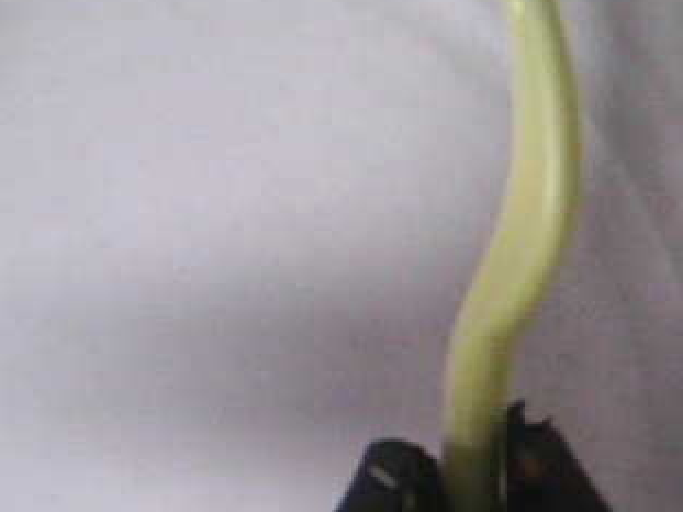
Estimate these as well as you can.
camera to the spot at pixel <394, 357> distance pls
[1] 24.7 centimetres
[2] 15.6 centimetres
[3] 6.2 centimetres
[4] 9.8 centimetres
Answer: 2
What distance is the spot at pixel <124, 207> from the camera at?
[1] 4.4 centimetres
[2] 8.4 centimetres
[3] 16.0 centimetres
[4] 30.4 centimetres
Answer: 3
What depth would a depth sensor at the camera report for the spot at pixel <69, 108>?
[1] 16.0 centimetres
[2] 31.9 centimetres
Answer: 1
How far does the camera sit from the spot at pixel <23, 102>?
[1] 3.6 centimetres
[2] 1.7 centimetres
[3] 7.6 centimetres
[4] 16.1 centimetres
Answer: 4
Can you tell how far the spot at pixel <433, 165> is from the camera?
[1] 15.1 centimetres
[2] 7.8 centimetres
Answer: 1
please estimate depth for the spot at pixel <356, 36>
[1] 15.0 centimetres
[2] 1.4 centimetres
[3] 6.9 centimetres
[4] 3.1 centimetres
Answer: 1
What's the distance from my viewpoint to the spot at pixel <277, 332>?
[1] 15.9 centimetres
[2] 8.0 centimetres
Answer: 1
